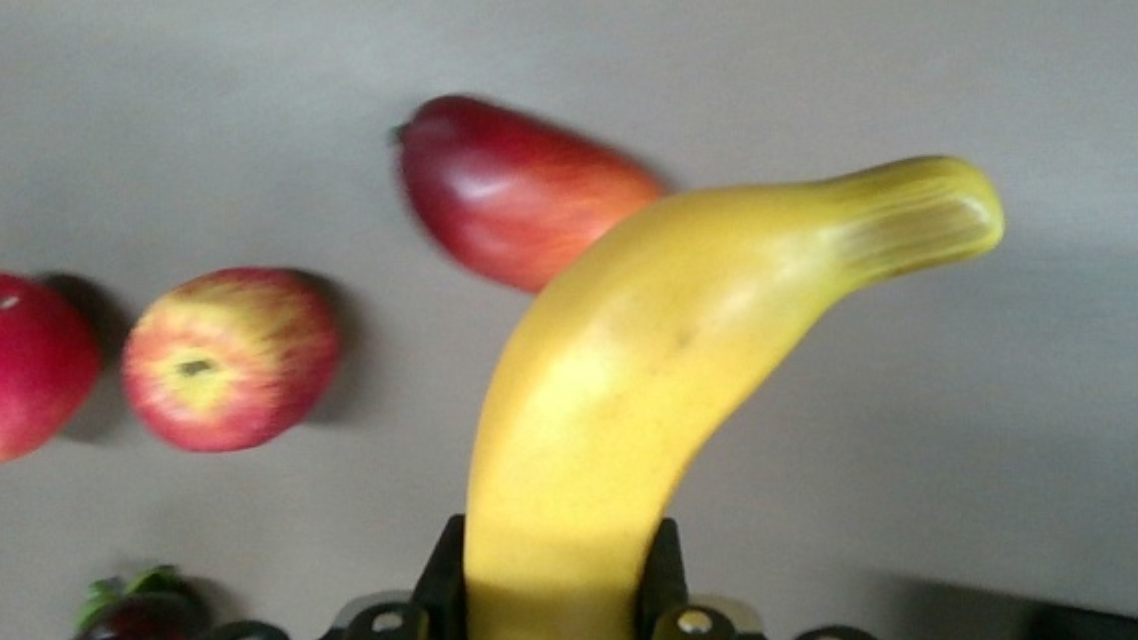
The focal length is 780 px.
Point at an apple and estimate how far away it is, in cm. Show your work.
Location: (227, 358)
Edge pixels: (192, 279), (272, 438)
Apparent size = √((272 - 192)² + (438 - 279)²) = 178 px
Real size ≈ 6.9 cm
Depth = focal length × real size / apparent size = 780 × 6.9 / 178 = 30.2 cm
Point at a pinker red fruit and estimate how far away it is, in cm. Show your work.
Location: (17, 368)
Edge pixels: (31, 279), (31, 450)
Apparent size = 450 - 279 = 171 px
Real size ≈ 7.1 cm
Depth = focal length × real size / apparent size = 780 × 7.1 / 171 = 32.4 cm
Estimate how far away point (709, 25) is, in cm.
30.7
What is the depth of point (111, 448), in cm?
36.7
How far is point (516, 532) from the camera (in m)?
0.125
